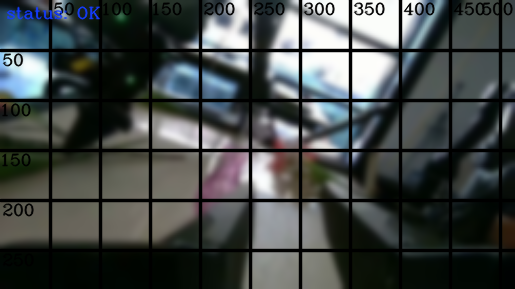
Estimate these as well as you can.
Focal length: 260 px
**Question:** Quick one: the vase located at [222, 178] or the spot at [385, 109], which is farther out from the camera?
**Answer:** the spot at [385, 109]

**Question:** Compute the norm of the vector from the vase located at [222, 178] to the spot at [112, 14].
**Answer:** 24.5cm

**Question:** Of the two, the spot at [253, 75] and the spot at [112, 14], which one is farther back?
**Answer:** the spot at [253, 75]

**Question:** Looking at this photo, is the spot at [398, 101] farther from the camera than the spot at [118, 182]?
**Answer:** yes

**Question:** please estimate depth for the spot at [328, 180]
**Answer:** 69.5cm

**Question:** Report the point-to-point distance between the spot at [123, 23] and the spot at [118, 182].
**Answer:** 21.4cm

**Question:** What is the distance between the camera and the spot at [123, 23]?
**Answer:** 31.2cm

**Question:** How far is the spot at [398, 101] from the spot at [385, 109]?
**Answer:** 3.8cm

